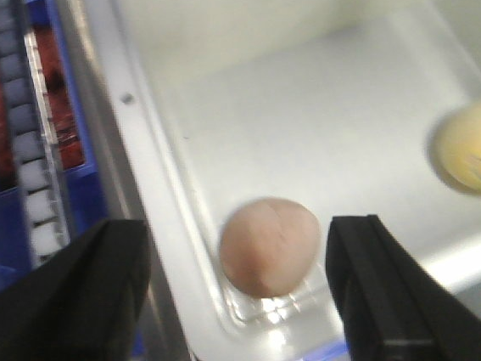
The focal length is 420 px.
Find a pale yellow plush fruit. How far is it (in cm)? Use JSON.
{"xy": [269, 245], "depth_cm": 28.9}
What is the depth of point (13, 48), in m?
0.499
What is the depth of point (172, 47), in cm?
37.9
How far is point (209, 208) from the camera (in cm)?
38.5
